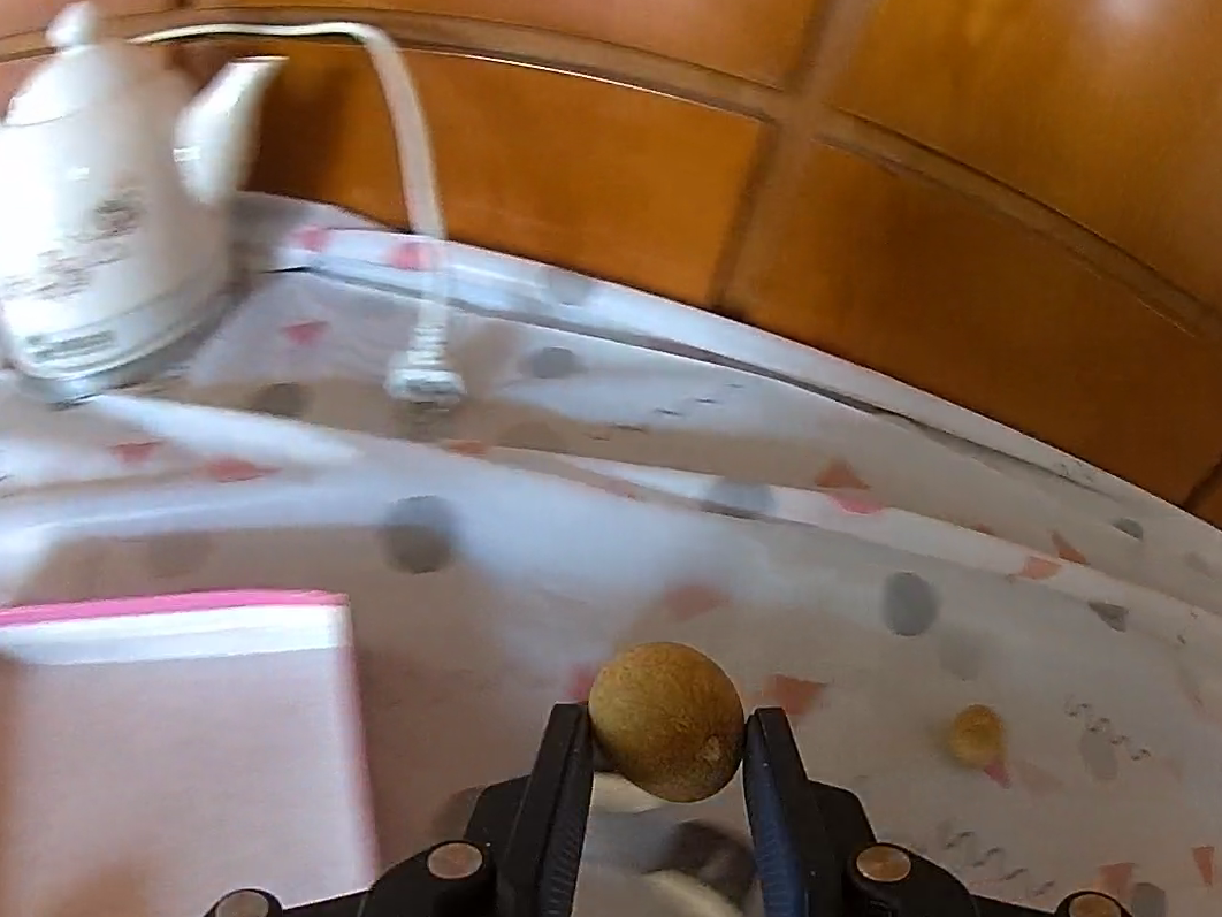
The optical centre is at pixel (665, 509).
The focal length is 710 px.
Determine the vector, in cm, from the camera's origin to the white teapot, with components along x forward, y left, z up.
(21.2, 25.1, 15.8)

